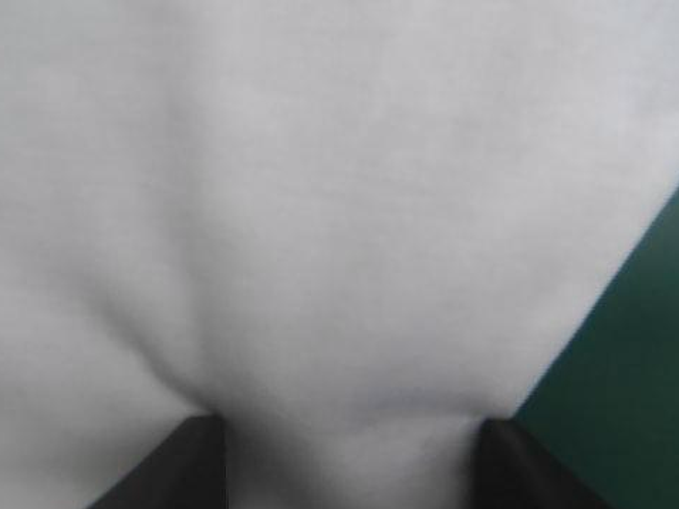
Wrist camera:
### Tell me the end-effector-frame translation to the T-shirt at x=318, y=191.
Shift 0.5 centimeters left, 5.1 centimeters up and 0.6 centimeters back.

